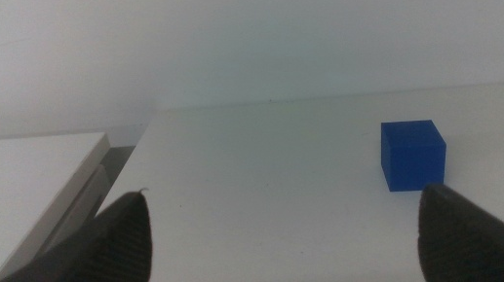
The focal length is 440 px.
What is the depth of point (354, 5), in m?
0.579
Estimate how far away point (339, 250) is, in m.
0.362
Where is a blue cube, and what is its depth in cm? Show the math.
Location: (411, 140)
Edge pixels: (412, 121), (415, 189)
Apparent size = √((415 - 412)² + (189 - 121)²) = 68 px
True size ≈ 6.6 cm
Depth = focal length · true size / apparent size = 440 · 6.6 / 68 = 42.7 cm
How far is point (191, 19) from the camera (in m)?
0.595
